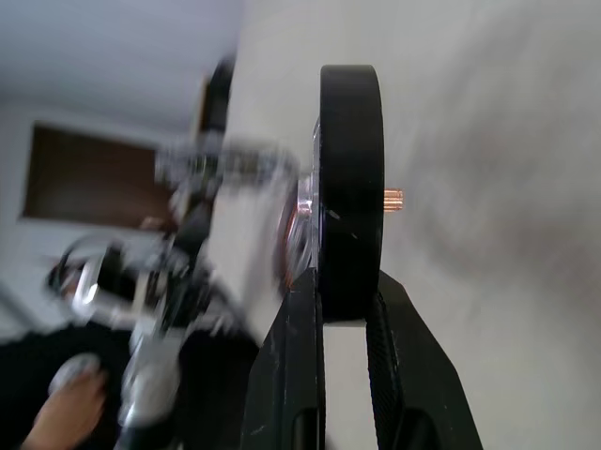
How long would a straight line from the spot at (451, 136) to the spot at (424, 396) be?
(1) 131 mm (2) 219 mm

1

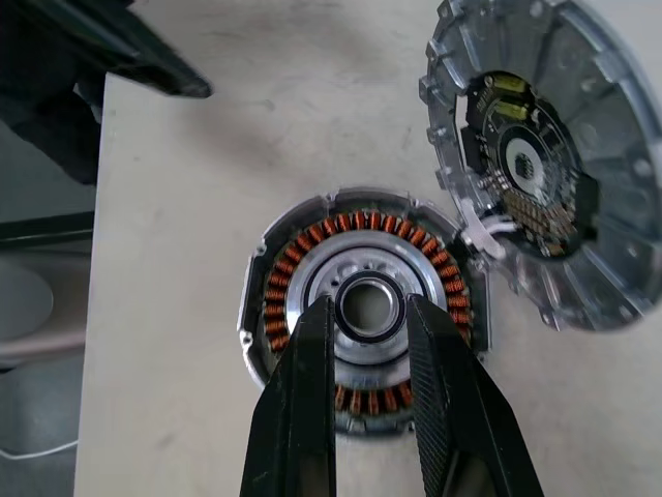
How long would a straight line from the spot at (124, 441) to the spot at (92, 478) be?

14 mm

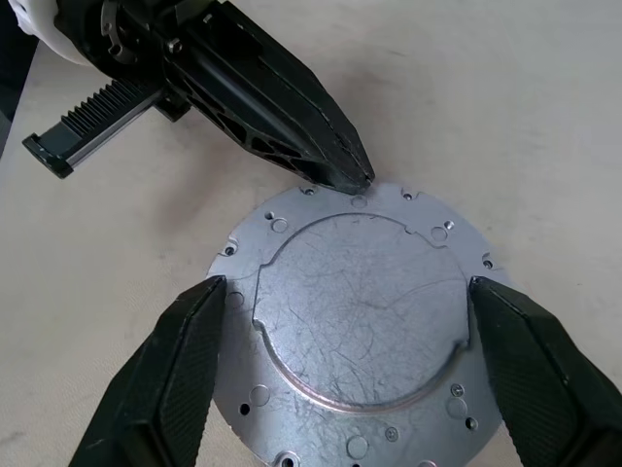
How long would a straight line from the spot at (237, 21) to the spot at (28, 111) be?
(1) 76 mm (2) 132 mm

2

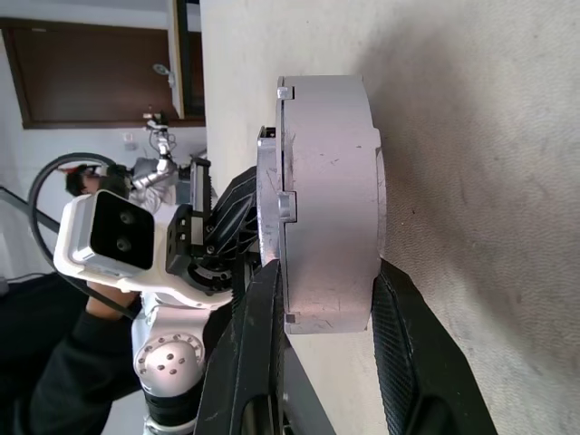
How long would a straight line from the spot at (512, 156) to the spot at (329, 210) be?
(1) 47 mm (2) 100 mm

1

